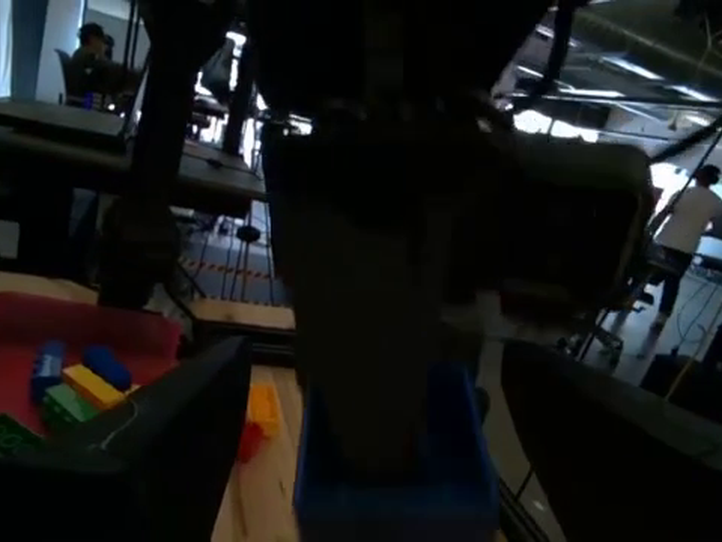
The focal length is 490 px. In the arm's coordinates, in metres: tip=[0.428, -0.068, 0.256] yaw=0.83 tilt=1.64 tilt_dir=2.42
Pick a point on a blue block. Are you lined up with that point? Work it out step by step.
Blue block: at (455, 441)
Spot straight below the gripper: (381, 355)
Offset right in the image: about 0.014 m
Offset up in the image: about -0.020 m
Image right, in the arm's axes = (cos(yaw), sin(yaw)) = (cos(0.83), sin(0.83)) = (0.675, 0.738)
Image up, in the arm's axes = (-sin(yaw), cos(yaw)) = (-0.738, 0.675)
Move = offset right * image right + offset up * image up = 0.014 * (0.675, 0.738) + (-0.020) * (-0.738, 0.675) = (0.024, -0.003) m
Target = tip + move = (0.428, -0.068) + (0.024, -0.003) = (0.452, -0.071) m
Distance to move = sqrt(0.024^2 + (-0.003)^2) = 0.024 m
Lined up (within 0.02 m)? 0.024 >= 0.02, so no
